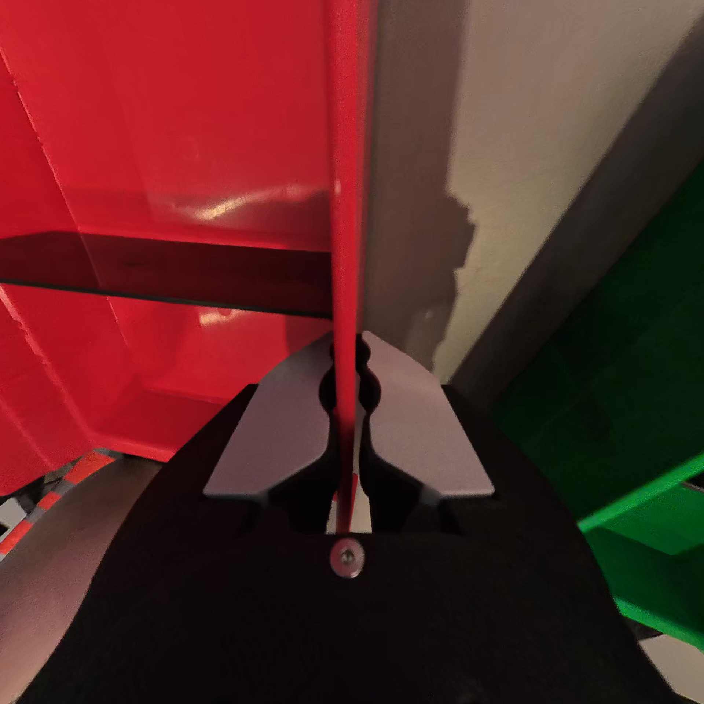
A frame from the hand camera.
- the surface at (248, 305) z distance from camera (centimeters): 10.7
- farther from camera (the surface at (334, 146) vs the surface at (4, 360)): surface at (4, 360)
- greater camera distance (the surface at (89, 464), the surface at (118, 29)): surface at (89, 464)
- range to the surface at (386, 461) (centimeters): 7.1
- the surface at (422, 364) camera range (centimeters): 19.3
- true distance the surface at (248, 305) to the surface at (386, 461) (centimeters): 7.2
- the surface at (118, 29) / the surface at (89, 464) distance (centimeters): 185.1
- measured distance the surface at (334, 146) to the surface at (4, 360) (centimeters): 22.5
